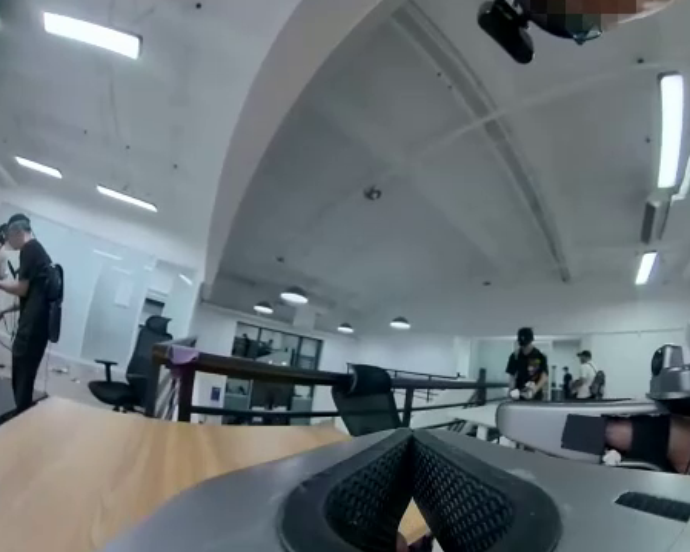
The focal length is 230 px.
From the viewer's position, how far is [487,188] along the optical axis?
8.639 feet

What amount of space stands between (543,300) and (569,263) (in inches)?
45.43

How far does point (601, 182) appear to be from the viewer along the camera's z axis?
1673 mm

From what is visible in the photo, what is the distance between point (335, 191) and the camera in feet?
11.899

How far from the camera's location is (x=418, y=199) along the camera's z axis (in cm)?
324.8

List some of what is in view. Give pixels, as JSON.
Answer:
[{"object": "tabletop", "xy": [94, 463]}]

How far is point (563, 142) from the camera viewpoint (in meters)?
1.604

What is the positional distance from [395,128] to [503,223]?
2182 millimetres

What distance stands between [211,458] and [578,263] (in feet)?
18.543

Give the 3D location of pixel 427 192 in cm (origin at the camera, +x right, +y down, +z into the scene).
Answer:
(110.9, -120.0, 307.9)

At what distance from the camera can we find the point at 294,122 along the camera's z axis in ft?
8.708

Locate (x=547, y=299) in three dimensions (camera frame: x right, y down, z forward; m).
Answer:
(4.532, 0.369, 3.950)

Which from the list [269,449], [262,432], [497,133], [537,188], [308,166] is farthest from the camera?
[308,166]

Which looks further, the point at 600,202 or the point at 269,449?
the point at 600,202

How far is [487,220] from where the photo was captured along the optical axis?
3175 mm

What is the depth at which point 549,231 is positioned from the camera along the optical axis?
9.160 ft

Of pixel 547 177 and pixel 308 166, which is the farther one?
pixel 308 166

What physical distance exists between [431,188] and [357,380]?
279.1 cm
